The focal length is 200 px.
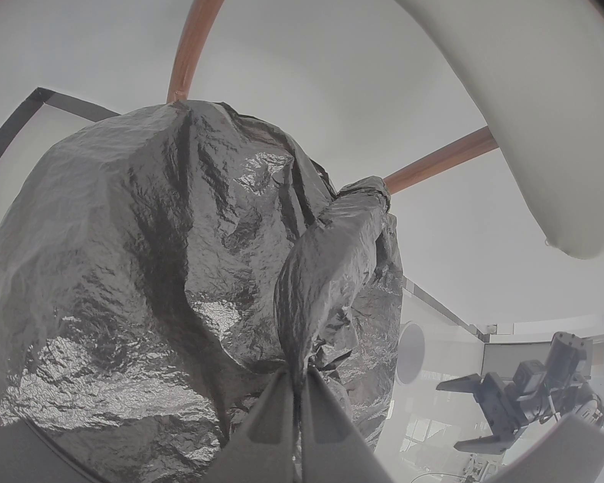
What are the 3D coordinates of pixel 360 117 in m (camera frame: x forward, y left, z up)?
(0.346, -0.112, 0.241)

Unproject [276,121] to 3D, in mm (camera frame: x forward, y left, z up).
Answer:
(405, 54, 267)

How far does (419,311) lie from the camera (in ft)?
3.436

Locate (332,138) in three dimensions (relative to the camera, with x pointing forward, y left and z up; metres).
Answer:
(0.408, -0.067, 0.224)

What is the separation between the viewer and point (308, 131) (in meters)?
0.408

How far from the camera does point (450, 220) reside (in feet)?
1.565

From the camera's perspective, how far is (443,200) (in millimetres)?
436

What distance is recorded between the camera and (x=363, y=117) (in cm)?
34.3

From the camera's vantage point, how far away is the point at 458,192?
397 mm

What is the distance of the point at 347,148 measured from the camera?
41.8cm

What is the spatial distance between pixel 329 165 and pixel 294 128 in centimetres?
12.2

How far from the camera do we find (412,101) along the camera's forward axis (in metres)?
0.281

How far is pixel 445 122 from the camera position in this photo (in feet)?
0.936

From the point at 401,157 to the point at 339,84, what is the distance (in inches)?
7.66
